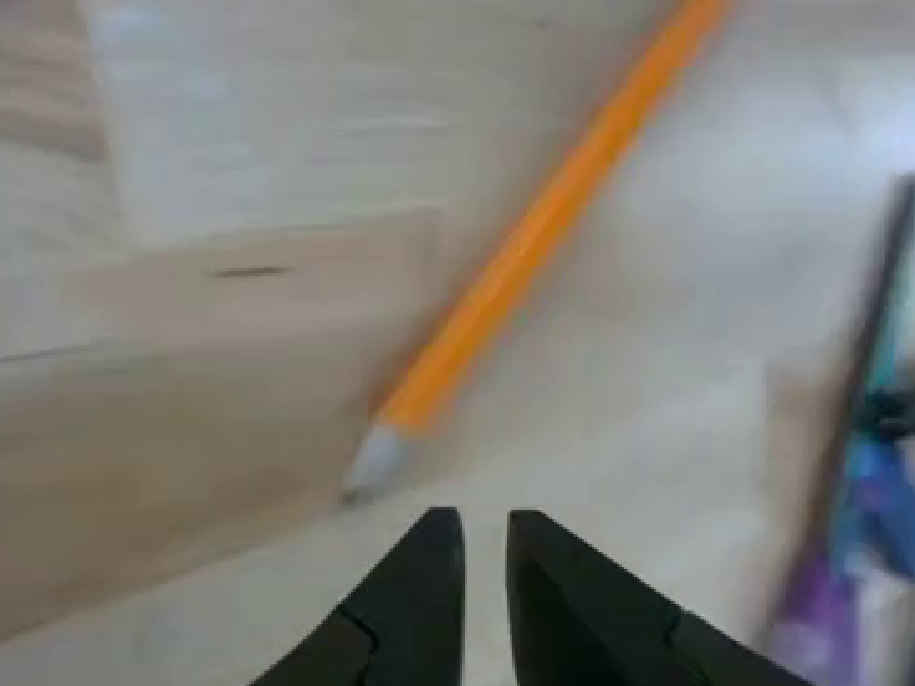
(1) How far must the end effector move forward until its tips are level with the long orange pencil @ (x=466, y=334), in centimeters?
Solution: 3.0 centimeters
